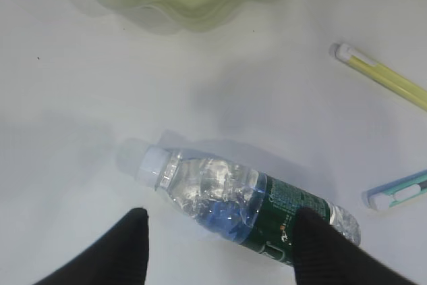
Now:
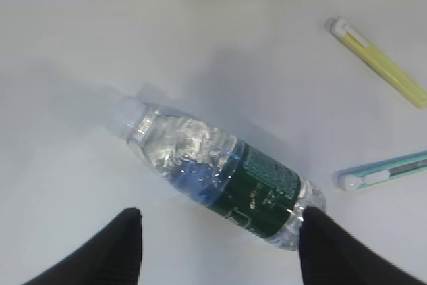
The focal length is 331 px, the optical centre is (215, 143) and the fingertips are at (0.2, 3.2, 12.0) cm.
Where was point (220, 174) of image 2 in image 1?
[248, 209]
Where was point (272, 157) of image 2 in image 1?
[296, 186]
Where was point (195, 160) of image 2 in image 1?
[222, 199]
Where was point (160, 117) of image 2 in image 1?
[183, 161]
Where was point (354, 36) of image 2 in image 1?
[359, 58]
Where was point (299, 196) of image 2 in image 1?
[329, 223]
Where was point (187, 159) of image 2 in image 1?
[213, 198]
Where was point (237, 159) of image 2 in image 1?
[262, 193]
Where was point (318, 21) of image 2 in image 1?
[322, 49]
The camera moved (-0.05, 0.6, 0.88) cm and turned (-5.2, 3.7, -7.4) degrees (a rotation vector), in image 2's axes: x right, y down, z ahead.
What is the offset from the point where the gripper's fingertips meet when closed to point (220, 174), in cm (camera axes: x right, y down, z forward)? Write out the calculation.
Match in image 1: (248, 209)
Lens distortion: small
Without the rotation = (248, 209) rotated by (5.2, -3.7, 7.4) degrees = (220, 180)
Disparity in y = 180 - 174 = 6 px, too small to triangulate
Depth ≈ 24.0 cm
Right of the camera = (x - centre x) * depth / focal length = (220 - 215) * 24.0 / 331 = 0.4 cm
Down from the camera = (y - centre y) * depth / focal length = (174 - 143) * 24.0 / 331 = 2.2 cm
From the fingertips = (right, down, depth) - fingertips = (0.4, 2.2, 24.0) - (0.2, 3.2, 12.0) = (0.2, -1.0, 12.0) cm
Between the fingers? no
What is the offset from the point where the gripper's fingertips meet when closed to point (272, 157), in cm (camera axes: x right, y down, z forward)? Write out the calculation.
Match in image 1: (296, 186)
Lens distortion: small
Without the rotation = (296, 186) rotated by (5.2, -3.7, 7.4) degrees = (269, 164)
Disparity in y = 164 - 157 = 7 px, too small to triangulate
Depth ≈ 30.6 cm
Right of the camera = (x - centre x) * depth / focal length = (272 - 215) * 30.6 / 331 = 5.3 cm
Down from the camera = (y - centre y) * depth / focal length = (157 - 143) * 30.6 / 331 = 1.3 cm
From the fingertips = (right, down, depth) - fingertips = (5.3, 1.3, 30.6) - (0.2, 3.2, 12.0) = (5.1, -1.9, 18.6) cm
Between the fingers? no
